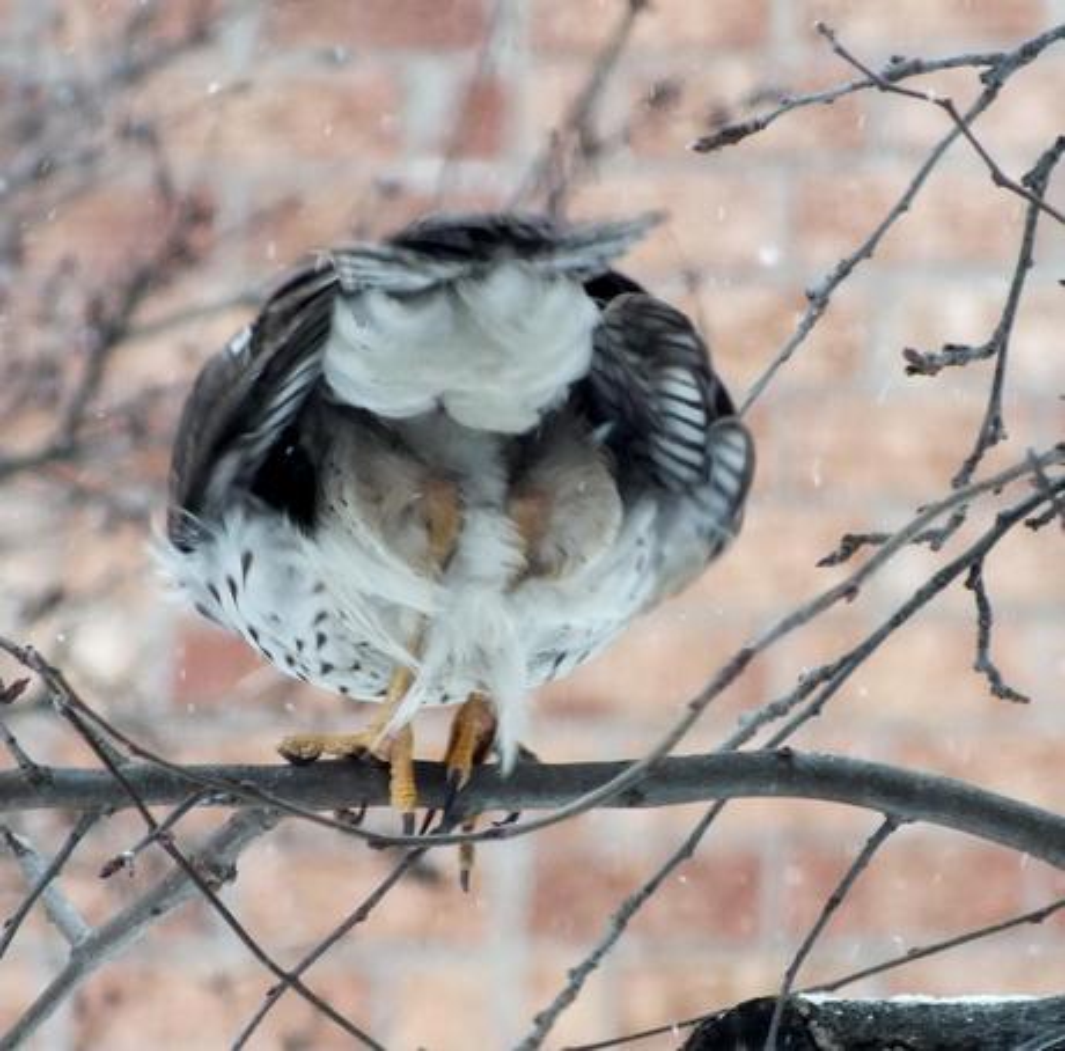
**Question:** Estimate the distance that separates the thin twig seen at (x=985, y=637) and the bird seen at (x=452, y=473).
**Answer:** 0.173 m

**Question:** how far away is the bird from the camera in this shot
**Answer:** 1.114 m

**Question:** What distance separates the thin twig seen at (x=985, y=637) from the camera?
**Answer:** 1.089 m

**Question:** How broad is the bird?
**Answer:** 0.176 m

